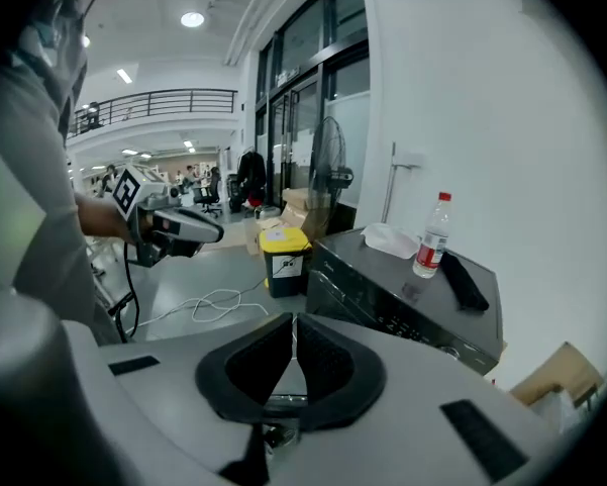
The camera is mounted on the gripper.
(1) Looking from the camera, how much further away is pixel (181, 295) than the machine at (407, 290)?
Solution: 86.1 cm
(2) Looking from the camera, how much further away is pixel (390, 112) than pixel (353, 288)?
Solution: 36.2 cm
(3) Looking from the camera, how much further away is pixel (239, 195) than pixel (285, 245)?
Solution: 235.0 cm
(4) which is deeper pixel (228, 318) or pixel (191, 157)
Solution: pixel (191, 157)
